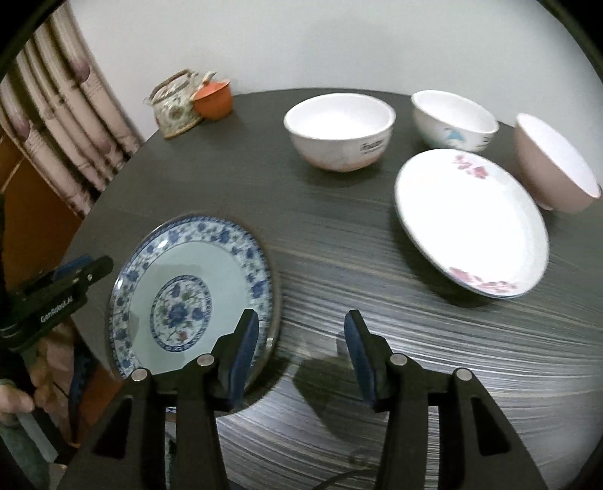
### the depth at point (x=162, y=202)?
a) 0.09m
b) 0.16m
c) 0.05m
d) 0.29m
d) 0.29m

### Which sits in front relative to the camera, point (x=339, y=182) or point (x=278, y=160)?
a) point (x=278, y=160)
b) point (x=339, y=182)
b) point (x=339, y=182)

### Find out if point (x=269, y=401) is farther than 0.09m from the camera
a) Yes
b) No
a) Yes

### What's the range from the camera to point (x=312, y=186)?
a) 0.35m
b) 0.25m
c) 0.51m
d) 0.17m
b) 0.25m

